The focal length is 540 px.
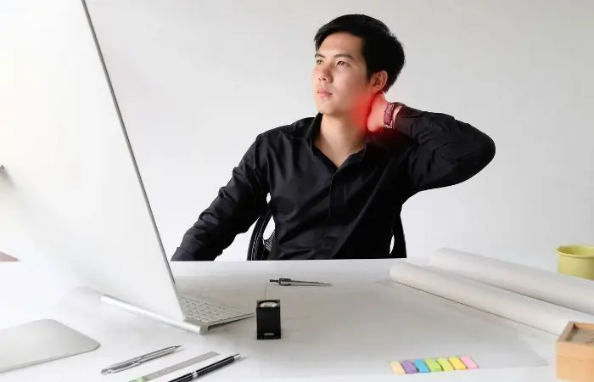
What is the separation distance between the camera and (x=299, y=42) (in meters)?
2.04

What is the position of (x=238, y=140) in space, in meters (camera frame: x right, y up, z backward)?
(-0.22, 0.19, -2.07)

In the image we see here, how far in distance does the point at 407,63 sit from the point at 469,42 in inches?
10.4

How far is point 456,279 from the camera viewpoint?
1.03 m

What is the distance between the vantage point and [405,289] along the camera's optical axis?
42.6 inches

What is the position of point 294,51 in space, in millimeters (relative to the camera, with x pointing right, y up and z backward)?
(-11, 527, -2051)

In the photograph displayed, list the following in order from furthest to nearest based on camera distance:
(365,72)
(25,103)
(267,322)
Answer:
(365,72) > (267,322) > (25,103)

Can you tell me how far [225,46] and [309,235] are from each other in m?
0.79

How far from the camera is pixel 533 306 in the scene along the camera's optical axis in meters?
0.87

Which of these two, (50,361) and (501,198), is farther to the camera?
(501,198)

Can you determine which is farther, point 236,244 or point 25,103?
point 236,244

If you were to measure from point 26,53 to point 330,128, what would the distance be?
1455mm

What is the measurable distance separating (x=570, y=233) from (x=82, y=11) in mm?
2127

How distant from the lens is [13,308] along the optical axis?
94cm

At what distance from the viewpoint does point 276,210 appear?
1922 millimetres

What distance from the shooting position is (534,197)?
2164mm

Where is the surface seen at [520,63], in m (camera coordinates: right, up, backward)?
(0.88, 0.50, -2.13)

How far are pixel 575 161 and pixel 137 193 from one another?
205 cm

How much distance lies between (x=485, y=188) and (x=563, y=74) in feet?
1.85

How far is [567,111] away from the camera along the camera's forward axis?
2.18m

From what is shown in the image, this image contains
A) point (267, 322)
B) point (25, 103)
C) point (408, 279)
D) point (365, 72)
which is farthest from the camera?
point (365, 72)

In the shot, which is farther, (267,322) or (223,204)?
(223,204)

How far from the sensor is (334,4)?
2.03 m
